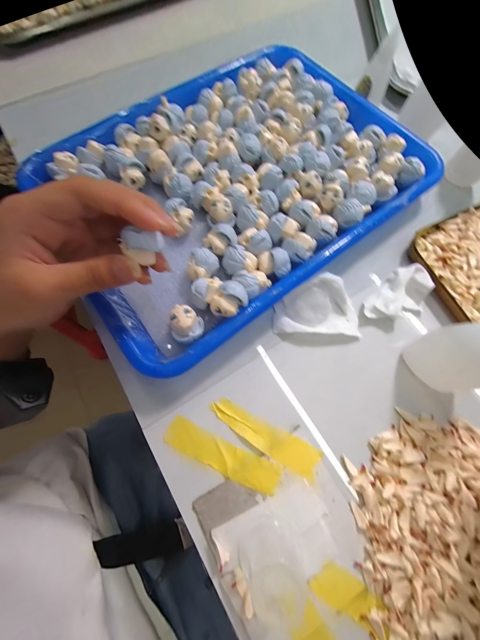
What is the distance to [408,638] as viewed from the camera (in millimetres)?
139

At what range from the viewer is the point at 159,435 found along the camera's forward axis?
17.7 centimetres

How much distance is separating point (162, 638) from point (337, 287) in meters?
0.366

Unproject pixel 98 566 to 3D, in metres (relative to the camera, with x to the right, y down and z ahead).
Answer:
(-0.126, 0.219, 0.215)

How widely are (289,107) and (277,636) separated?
0.411m

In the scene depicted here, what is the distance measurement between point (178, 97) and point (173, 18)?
192 mm

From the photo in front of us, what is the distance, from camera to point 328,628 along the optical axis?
0.468 feet

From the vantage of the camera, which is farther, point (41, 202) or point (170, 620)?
point (170, 620)

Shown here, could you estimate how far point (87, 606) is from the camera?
0.192 m

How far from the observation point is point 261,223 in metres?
0.209

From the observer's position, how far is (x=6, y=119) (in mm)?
350

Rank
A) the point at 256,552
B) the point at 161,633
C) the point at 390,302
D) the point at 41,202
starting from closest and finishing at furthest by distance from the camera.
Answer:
1. the point at 41,202
2. the point at 256,552
3. the point at 390,302
4. the point at 161,633

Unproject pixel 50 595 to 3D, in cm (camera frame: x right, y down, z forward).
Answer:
(-13.9, 20.3, 17.8)

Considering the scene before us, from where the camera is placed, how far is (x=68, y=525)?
8.24 inches

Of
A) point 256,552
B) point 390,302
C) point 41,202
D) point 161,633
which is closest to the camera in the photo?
point 41,202

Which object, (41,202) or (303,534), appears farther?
(303,534)

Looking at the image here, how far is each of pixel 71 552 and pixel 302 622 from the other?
187mm

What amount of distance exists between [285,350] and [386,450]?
0.098m

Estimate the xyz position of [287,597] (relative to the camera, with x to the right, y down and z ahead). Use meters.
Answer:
(0.029, 0.167, 0.146)

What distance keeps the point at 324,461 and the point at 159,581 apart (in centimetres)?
23.0

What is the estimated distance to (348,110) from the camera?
25.2 centimetres

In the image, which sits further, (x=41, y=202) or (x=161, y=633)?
(x=161, y=633)

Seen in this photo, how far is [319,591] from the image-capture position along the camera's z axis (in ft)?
0.481
